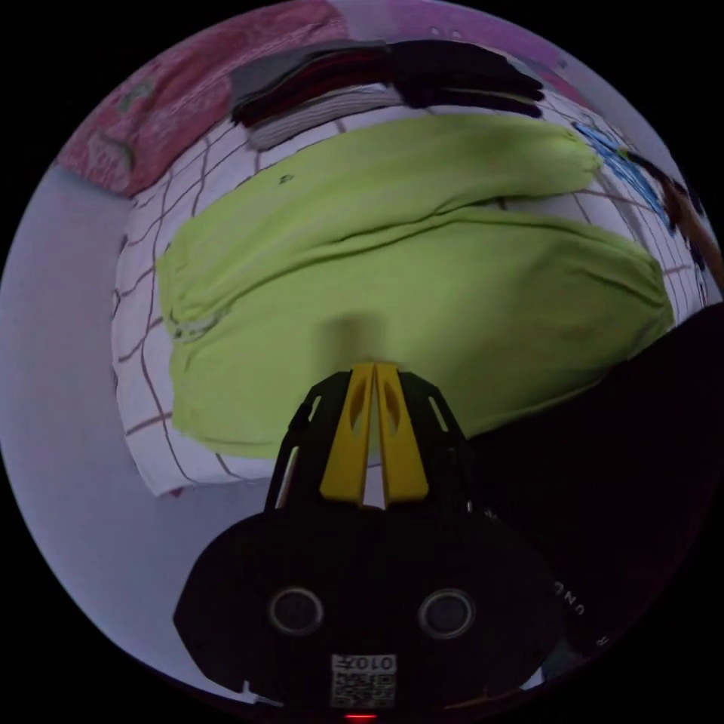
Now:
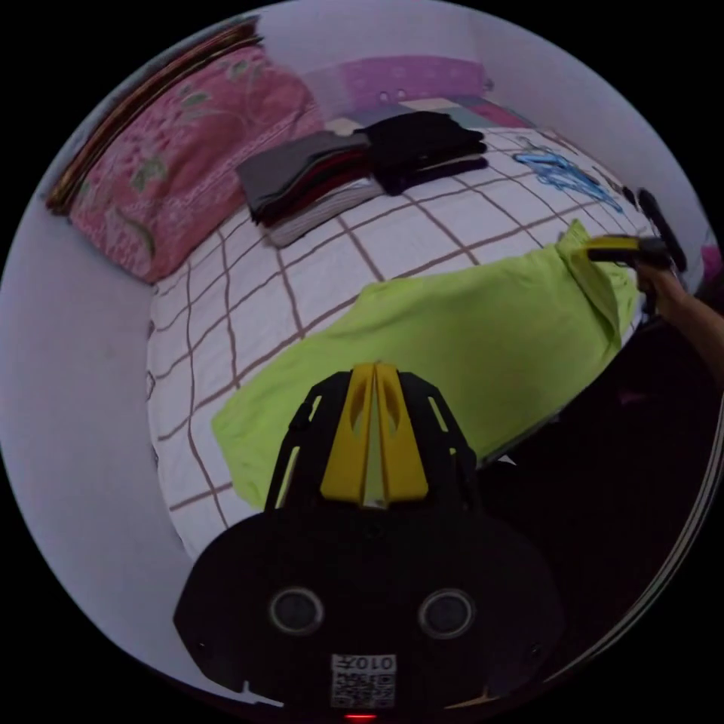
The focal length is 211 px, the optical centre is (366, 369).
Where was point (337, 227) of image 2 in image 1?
[334, 131]
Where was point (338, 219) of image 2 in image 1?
[338, 123]
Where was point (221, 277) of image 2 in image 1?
[196, 184]
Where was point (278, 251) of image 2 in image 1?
[259, 154]
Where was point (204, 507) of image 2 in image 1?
[155, 433]
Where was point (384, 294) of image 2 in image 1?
[363, 205]
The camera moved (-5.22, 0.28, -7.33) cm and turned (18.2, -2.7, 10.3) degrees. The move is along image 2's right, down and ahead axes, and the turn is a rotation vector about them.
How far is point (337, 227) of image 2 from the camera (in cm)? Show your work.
In image 1: (334, 131)
Lens distortion: too large to triangulate
Depth ≈ 44.5 cm
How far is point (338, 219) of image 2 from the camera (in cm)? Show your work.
In image 1: (338, 123)
Lens distortion: too large to triangulate
Depth ≈ 45.3 cm
